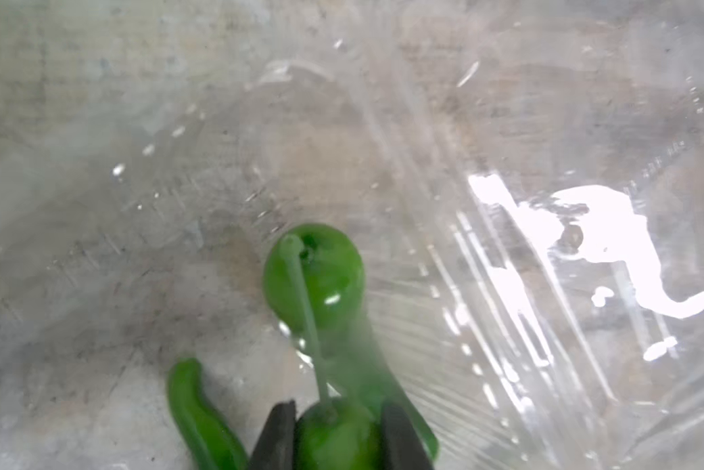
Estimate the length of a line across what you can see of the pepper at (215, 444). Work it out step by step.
True span ≈ 1.2 cm
Endpoints: (190, 452), (237, 438)
Span in pixels = √((237 - 190)² + (452 - 438)²) = 49 px
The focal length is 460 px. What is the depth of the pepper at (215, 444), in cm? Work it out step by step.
Distance from the camera = focal length · true span / span in pixels = 460 · 1.2 / 49 = 11.3 cm
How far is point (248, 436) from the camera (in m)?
0.137
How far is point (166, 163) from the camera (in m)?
0.128
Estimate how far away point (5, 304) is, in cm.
11.2
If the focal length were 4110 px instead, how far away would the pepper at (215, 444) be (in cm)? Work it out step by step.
Distance from the camera = focal length · true span / span in pixels = 4110 · 1.2 / 49 = 100.7 cm
